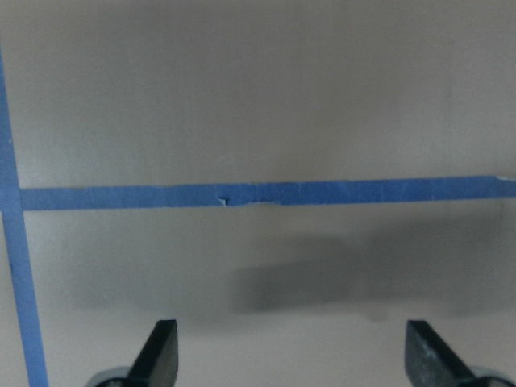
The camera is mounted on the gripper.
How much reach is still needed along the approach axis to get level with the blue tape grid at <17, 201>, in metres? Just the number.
0.015
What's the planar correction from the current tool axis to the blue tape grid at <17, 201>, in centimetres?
12.3 to the left and 5.3 up
